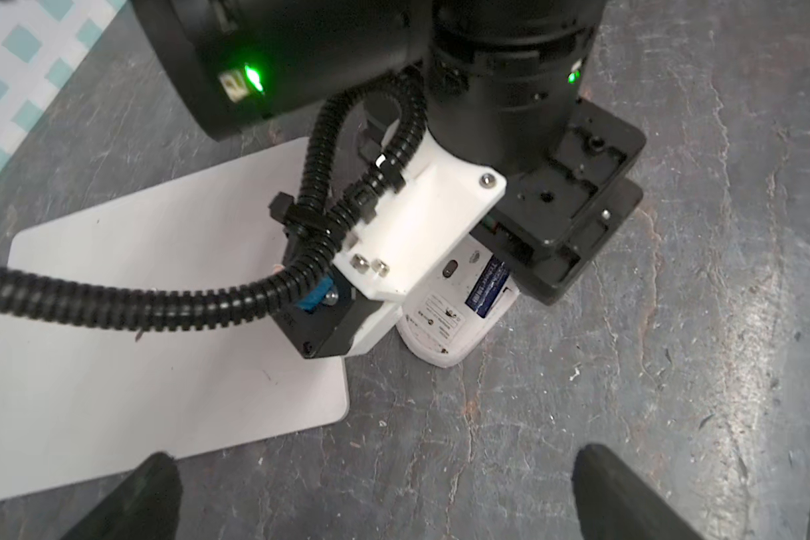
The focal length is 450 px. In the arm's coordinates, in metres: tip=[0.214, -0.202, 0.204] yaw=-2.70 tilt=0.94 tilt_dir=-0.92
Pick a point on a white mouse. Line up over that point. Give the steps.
White mouse: at (447, 323)
Where the gripper would land: (466, 461)
Offset right in the image ≈ -0.003 m
Offset up in the image ≈ 0.075 m
Image right, in the arm's axes = (cos(yaw), sin(yaw)) = (cos(-2.70), sin(-2.70)) = (-0.904, -0.427)
Image up, in the arm's axes = (-sin(yaw), cos(yaw)) = (0.427, -0.904)
Move = offset right × image right + offset up × image up = -0.003 × (-0.904, -0.427) + 0.075 × (0.427, -0.904) = (0.035, -0.067) m
Goal = tip + move = (0.214, -0.202) + (0.035, -0.067) = (0.249, -0.269) m
Distance to move = √(0.035² + (-0.067)²) = 0.076 m
Already lined up (within 0.02 m)? 0.076 ≥ 0.02, so no
